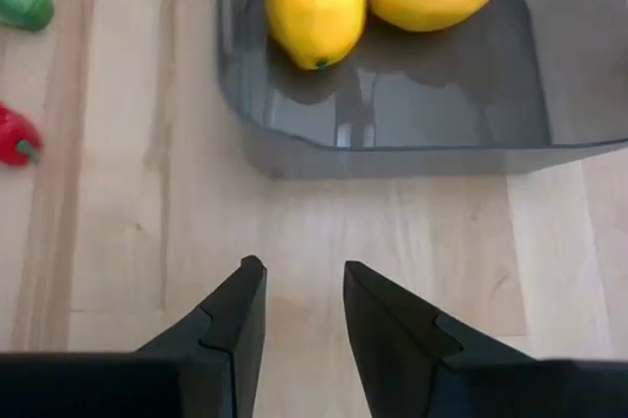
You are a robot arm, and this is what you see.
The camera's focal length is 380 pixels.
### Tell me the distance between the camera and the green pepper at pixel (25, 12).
0.203 m

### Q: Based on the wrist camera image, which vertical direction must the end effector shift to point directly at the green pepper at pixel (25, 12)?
up

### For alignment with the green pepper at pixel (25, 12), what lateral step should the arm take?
0.146 m to the left

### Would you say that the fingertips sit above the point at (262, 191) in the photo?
no

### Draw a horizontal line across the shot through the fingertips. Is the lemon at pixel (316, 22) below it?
no

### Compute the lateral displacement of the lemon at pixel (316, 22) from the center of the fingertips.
0.009 m to the right

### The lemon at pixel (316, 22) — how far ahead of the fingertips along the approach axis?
0.101 m

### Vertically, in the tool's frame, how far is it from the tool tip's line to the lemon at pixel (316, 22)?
0.075 m up

